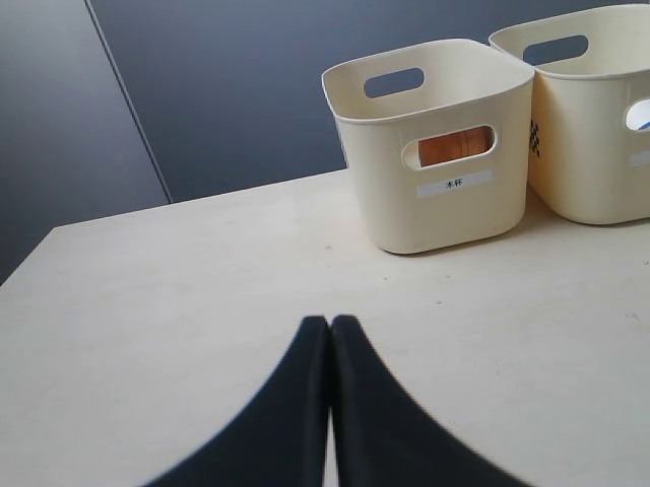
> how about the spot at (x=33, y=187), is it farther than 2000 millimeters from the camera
No
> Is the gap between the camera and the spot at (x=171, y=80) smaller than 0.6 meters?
No
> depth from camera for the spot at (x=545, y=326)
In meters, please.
0.390 meters or so.
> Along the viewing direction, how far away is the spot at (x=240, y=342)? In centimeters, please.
Estimated at 44.7 centimeters.
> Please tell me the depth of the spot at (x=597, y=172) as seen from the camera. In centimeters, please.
It's roughly 45.9 centimeters from the lens.
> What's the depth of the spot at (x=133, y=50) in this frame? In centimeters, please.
Around 97.0 centimeters.
